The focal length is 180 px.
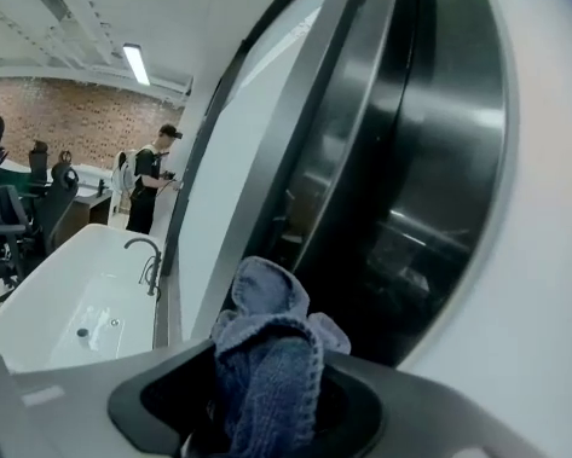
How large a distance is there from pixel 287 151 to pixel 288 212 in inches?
1.90

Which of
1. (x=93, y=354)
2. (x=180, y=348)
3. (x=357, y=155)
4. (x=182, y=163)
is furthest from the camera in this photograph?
(x=182, y=163)

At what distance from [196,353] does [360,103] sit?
17.1 centimetres

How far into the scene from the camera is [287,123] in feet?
0.497

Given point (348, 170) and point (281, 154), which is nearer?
point (348, 170)

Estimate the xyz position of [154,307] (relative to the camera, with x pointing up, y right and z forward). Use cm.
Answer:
(-41.1, -69.1, 74.5)

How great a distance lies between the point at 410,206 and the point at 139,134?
4307 millimetres

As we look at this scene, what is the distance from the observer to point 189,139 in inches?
89.01

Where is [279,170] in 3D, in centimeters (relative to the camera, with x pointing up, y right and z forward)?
(4.6, -0.4, 14.4)

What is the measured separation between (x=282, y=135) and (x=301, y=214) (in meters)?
0.075

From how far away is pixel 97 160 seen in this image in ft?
7.849

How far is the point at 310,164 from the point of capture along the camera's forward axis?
13.3 cm

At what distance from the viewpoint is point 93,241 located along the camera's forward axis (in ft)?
3.369

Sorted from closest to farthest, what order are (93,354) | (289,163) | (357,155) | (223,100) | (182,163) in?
1. (357,155)
2. (289,163)
3. (93,354)
4. (223,100)
5. (182,163)

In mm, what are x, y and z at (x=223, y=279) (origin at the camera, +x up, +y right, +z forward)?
(-52, -64, 175)

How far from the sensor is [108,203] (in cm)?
162.2

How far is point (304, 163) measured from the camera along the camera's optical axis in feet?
0.452

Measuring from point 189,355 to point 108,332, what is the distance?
4.338 ft

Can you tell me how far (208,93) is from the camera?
2.198 meters

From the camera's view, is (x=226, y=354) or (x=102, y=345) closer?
(x=226, y=354)

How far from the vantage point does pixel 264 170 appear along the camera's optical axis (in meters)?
0.163

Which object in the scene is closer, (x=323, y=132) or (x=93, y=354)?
(x=323, y=132)

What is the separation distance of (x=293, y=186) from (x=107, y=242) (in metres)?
1.832
